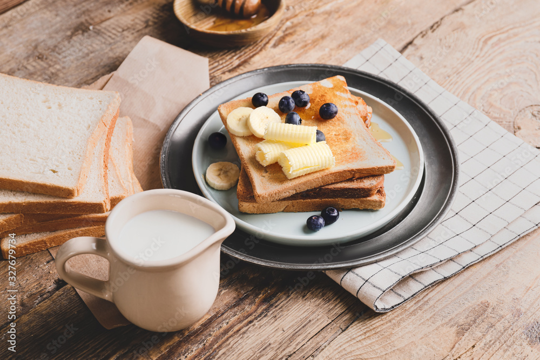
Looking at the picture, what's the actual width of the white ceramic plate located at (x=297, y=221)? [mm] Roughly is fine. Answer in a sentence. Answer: Edge to edge, the white ceramic plate located at (x=297, y=221) spans 199 mm.
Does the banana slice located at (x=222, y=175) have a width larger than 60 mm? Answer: No
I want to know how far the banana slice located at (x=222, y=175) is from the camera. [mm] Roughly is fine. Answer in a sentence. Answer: The distance from the camera to the banana slice located at (x=222, y=175) is 508 mm.
